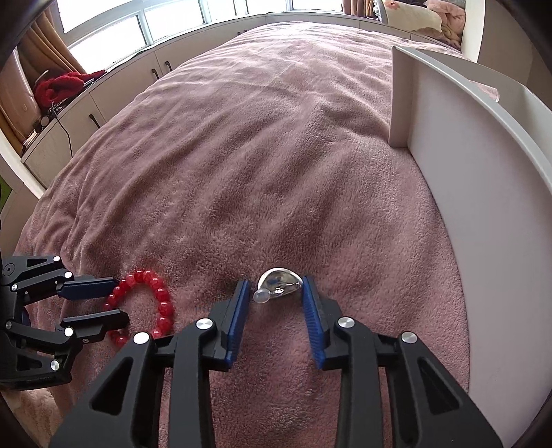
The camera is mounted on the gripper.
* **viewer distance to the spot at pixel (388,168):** 14.9 cm
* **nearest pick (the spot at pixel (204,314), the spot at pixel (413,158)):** the spot at pixel (204,314)
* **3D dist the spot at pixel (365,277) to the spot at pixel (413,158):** 12.6 cm
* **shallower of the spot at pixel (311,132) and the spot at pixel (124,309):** the spot at pixel (124,309)
